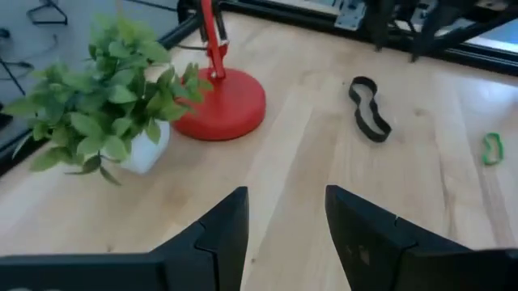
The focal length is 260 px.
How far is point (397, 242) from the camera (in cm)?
6.0
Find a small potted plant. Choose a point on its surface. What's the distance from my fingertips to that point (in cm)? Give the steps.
Where the fingertips would meet: at (285, 194), depth: about 11.0 cm
Small potted plant: at (105, 105), depth: about 21.9 cm
Ahead = object depth - fingertip depth = 21.9 - 11.0 = 10.9 cm
Right of the fingertips: about -14.1 cm
Down from the fingertips: about -5.5 cm
Distance = sqrt(ahead^2 + right^2 + down^2) = sqrt(10.9^2 + (-14.1)^2 + (-5.5)^2) = 18.7 cm
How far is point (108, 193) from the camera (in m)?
0.29
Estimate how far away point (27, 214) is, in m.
0.27
